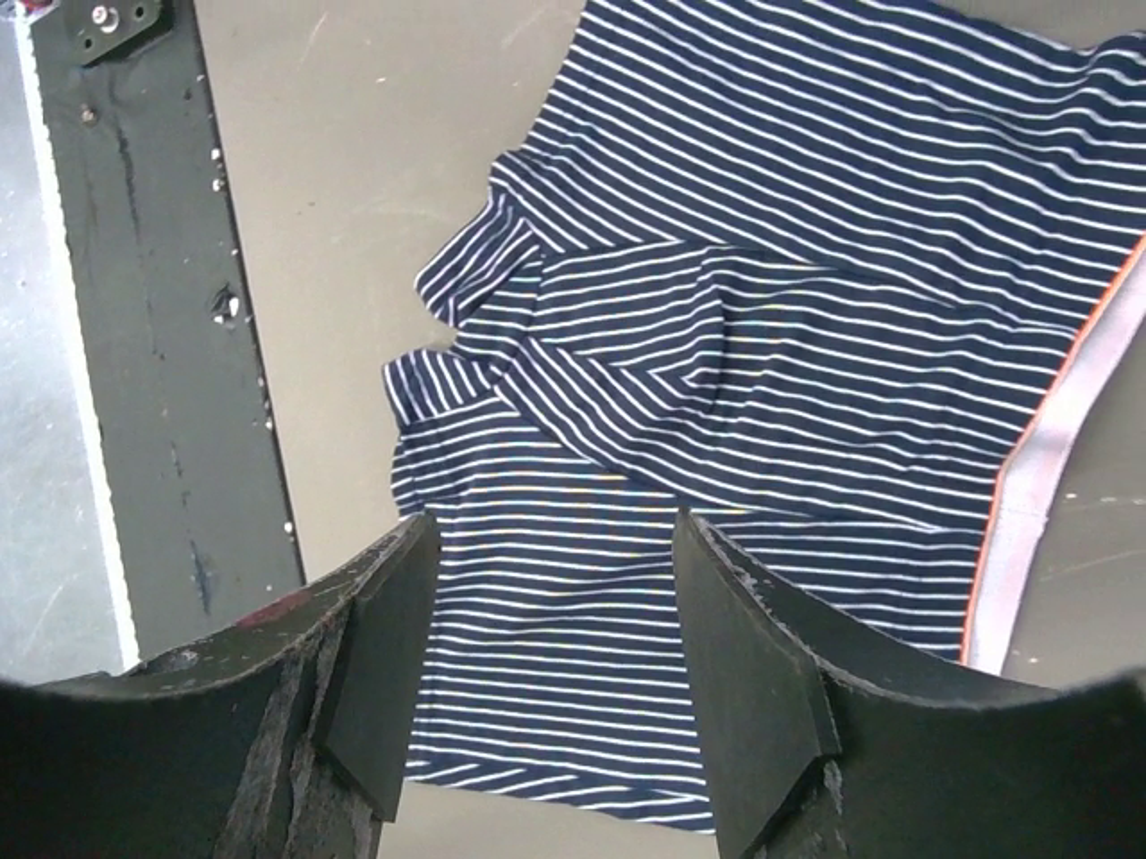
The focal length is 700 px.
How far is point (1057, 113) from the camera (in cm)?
23.9
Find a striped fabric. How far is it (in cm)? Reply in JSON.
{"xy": [794, 251], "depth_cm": 26.9}
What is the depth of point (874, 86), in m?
0.261
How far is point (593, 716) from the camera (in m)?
0.296
